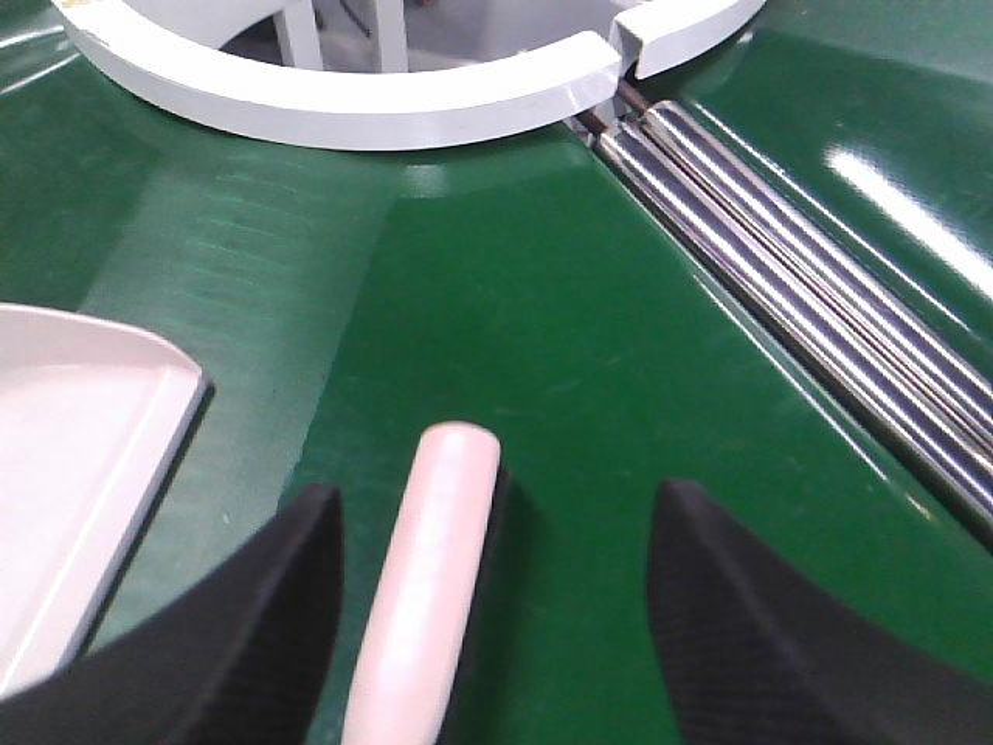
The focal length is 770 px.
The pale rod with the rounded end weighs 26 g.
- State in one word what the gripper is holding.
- Nothing
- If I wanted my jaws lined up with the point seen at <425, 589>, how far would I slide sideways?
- 0.027m left
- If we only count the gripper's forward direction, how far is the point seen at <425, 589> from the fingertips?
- 0.150m
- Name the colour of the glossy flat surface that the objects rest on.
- Dark green
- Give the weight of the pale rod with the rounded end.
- 26 g
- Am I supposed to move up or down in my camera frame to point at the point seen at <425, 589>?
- down
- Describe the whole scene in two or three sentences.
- A glossy green surface holds a pale pinkish rod with a rounded end, and part of a pale, round-cornered object shows at the left edge. A white curved rim crosses the top, and shiny metal rods run diagonally down the right side. Two blurry dark gripper fingers are open at the bottom, with nothing gripped.
